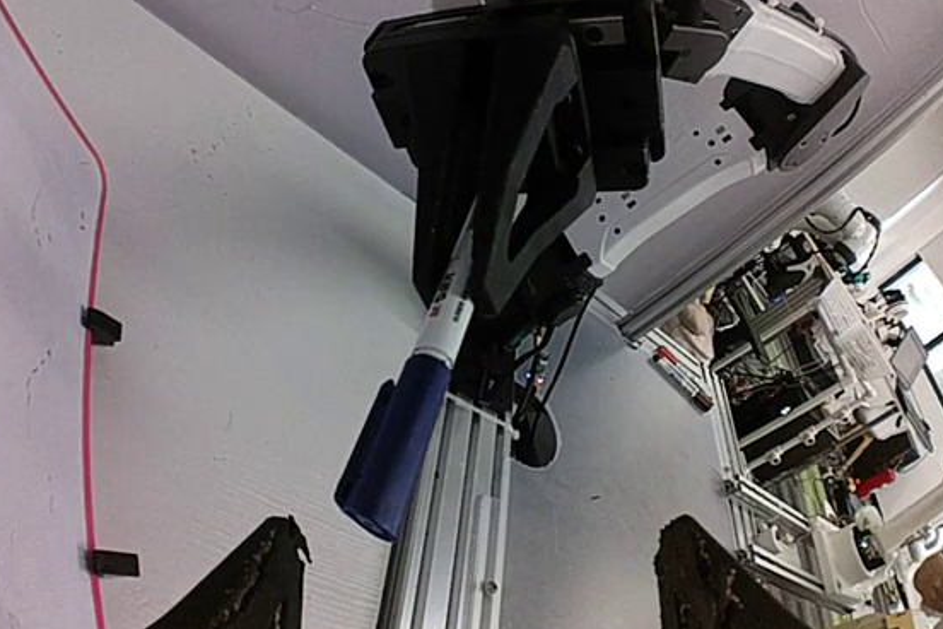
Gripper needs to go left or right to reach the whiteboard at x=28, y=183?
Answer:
Left.
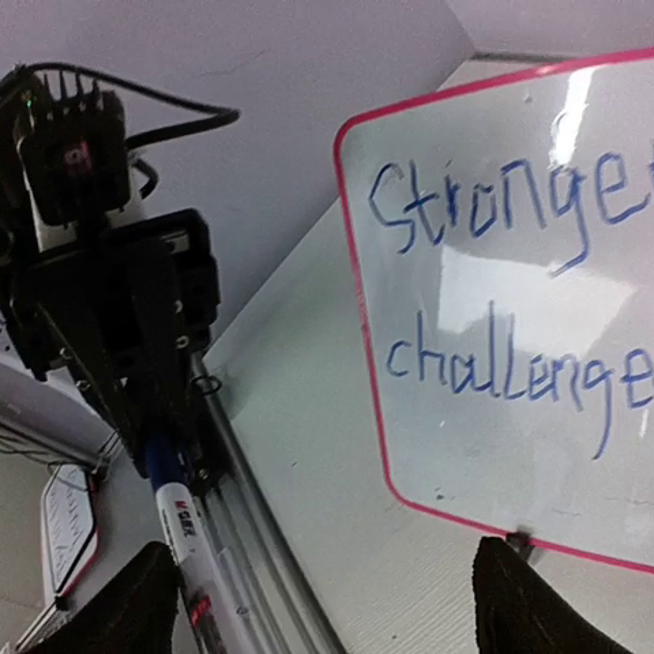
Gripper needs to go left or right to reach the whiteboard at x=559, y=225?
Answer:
Right.
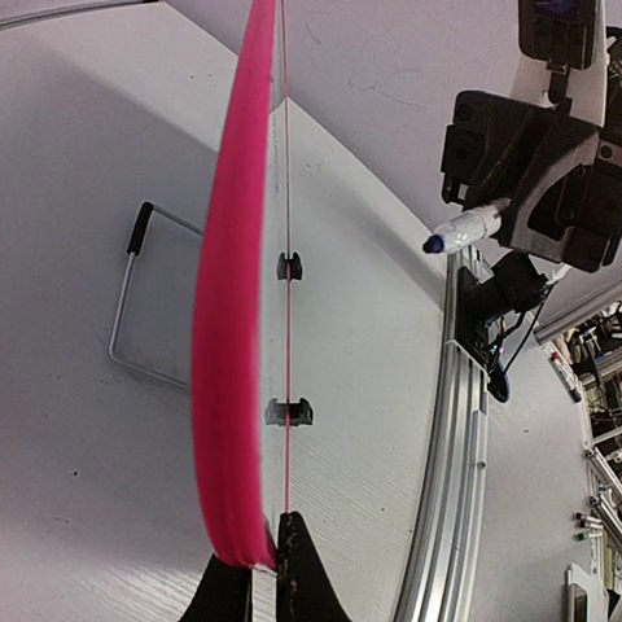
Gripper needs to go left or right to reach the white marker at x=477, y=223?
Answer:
Right.
